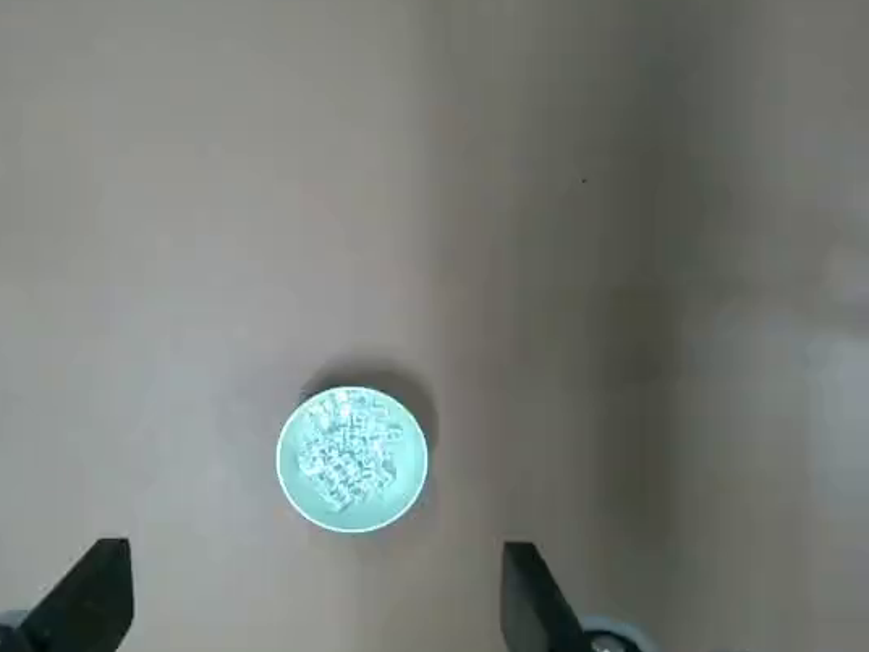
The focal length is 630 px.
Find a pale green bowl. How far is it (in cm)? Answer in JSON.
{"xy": [377, 512], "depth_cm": 58.5}
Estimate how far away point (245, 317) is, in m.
0.599
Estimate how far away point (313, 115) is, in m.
0.574
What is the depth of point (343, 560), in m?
0.631
